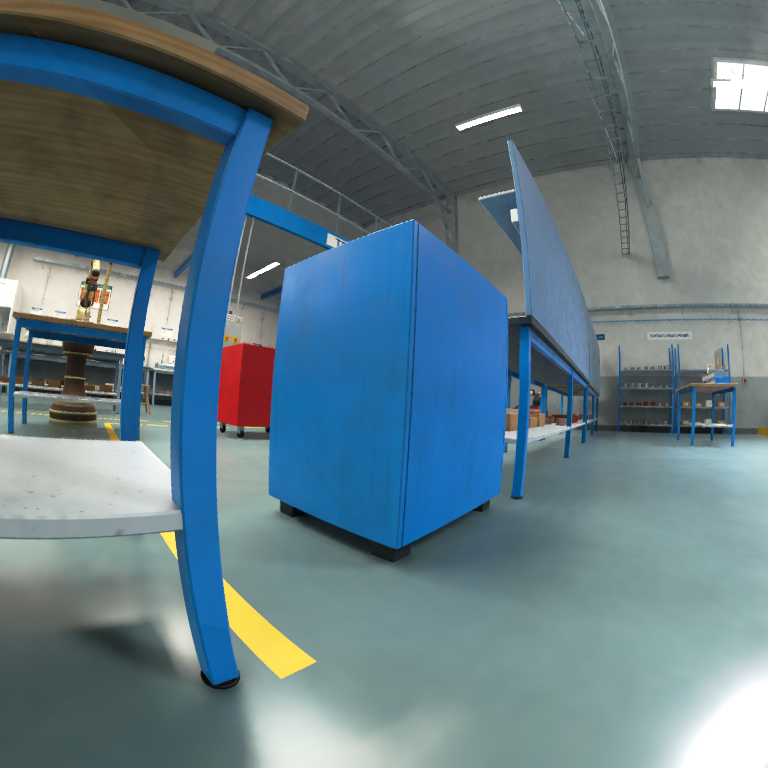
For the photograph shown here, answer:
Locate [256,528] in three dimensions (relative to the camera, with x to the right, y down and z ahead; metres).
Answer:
(-0.397, 0.450, 0.924)

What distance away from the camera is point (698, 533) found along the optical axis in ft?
2.339

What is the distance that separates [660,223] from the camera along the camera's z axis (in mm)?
5745

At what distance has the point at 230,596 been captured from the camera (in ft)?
1.752

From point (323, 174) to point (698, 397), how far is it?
11956 millimetres

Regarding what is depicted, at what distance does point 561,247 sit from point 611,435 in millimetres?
4536

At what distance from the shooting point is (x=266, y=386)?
309.9 cm

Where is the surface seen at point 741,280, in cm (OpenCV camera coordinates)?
(848.1, -245.5, 436.7)

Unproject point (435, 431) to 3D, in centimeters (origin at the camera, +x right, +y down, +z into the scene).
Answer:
(13.5, 12.5, 86.7)

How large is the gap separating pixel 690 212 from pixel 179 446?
10349 millimetres

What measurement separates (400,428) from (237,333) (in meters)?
4.417

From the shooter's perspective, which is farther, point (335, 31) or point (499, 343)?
point (335, 31)

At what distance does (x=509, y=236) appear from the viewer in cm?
196.0

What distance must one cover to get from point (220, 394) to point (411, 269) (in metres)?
2.968

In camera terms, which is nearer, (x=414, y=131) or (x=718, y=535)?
(x=718, y=535)

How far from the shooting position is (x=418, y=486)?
80.9 cm

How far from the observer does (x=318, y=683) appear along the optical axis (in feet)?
1.114

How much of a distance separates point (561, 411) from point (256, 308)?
8.187 metres

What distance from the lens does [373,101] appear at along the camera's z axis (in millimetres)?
5930

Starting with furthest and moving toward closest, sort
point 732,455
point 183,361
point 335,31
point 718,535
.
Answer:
point 335,31 → point 732,455 → point 718,535 → point 183,361

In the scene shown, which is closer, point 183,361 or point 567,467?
point 183,361

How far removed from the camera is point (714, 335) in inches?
195.09

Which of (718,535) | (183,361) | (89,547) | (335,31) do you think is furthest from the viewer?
(335,31)
